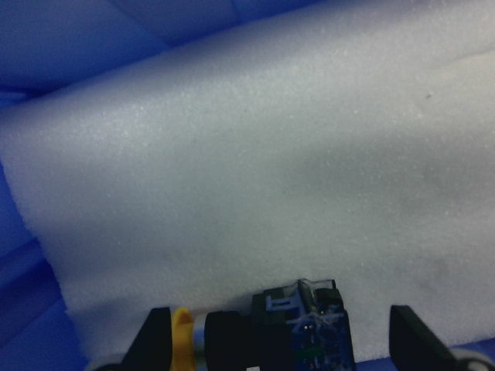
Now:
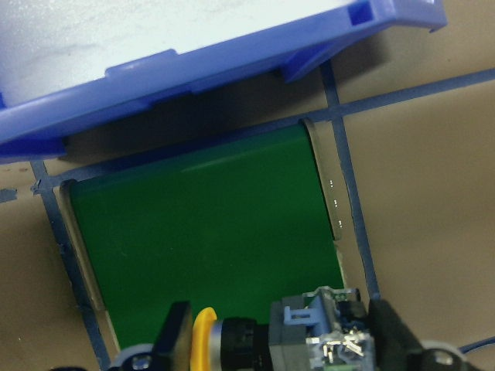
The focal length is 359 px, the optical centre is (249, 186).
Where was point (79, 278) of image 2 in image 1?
out of view
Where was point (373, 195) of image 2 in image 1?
out of view
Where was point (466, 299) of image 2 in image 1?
out of view
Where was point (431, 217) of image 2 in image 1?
out of view
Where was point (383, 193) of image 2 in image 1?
out of view
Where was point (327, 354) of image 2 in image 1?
moved
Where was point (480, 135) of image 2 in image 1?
out of view
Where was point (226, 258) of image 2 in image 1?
out of view
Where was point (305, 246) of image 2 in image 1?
out of view
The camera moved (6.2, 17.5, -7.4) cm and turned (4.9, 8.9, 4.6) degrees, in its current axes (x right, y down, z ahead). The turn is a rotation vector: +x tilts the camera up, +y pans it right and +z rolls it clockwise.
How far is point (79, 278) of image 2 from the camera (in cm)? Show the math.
In image 1: out of view, so can't triangulate
Estimated depth ≈ 28.9 cm
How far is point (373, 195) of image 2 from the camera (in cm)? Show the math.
In image 1: out of view, so can't triangulate
Estimated depth ≈ 31.0 cm
